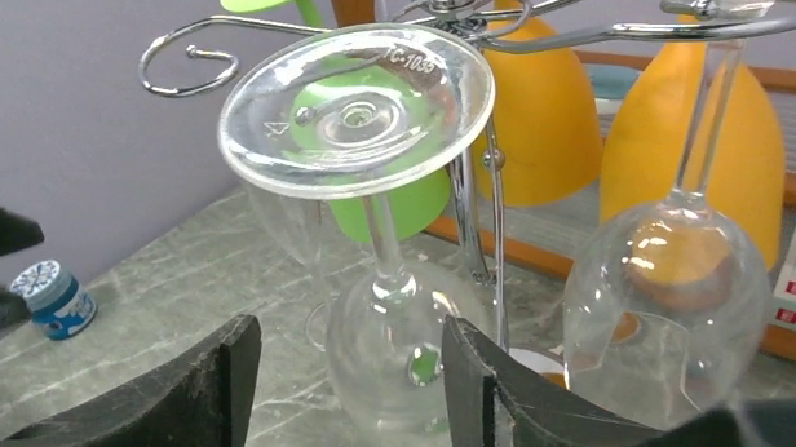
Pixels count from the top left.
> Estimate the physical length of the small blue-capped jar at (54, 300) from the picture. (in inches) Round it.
It's 4 in long.
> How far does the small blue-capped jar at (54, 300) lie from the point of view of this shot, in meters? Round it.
Estimated at 0.61 m.
